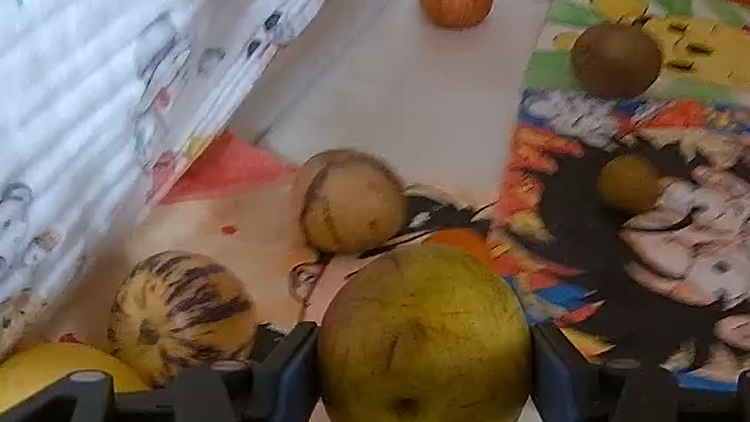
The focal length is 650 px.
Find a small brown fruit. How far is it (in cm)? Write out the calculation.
Location: (630, 181)
Endpoints: (615, 208), (645, 158)
Apparent size = sqrt((645 - 615)^2 + (208 - 158)^2) = 58 px
True size: about 2.8 cm
Depth = focal length * true size / apparent size = 650 * 2.8 / 58 = 31.4 cm
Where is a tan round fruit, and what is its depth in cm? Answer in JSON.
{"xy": [351, 200], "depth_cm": 26.3}
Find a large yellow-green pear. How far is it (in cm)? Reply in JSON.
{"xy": [424, 352], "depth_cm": 11.5}
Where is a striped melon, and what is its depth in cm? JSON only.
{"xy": [181, 317], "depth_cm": 18.5}
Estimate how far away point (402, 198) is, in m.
0.278
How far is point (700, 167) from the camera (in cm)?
33.6
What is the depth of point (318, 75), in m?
0.428
